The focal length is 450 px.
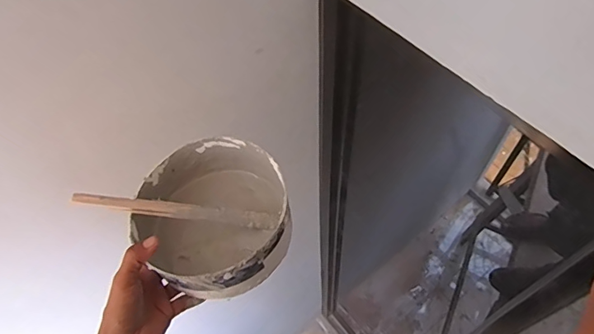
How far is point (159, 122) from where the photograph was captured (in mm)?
702

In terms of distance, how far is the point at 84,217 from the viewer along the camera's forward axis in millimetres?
701

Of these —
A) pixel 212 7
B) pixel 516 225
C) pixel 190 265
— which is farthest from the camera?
pixel 516 225

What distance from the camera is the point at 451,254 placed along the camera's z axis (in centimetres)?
260.4

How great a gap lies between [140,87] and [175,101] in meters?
0.063

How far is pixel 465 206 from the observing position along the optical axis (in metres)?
2.686

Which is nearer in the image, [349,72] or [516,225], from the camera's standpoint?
[349,72]

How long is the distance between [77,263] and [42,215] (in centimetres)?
10.1

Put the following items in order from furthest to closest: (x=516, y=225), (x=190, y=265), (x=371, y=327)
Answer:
(x=371, y=327) → (x=516, y=225) → (x=190, y=265)

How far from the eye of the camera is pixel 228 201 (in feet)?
1.926

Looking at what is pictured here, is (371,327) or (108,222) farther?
(371,327)

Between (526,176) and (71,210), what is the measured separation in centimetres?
174.6

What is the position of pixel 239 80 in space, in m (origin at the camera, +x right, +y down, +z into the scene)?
(-0.094, -0.141, 0.727)

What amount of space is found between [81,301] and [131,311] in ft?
1.073

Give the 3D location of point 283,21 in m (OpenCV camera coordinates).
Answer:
(-0.020, -0.222, 0.685)

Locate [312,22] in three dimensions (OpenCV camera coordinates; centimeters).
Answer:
(2.6, -23.3, 72.1)

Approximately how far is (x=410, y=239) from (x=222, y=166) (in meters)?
2.170

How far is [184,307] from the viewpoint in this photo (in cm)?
52.6

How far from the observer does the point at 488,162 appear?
98.50 inches

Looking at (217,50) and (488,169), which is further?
(488,169)

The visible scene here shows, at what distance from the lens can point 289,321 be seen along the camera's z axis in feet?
6.585

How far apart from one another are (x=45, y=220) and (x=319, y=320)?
2.023 metres

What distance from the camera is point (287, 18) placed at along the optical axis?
26.86 inches
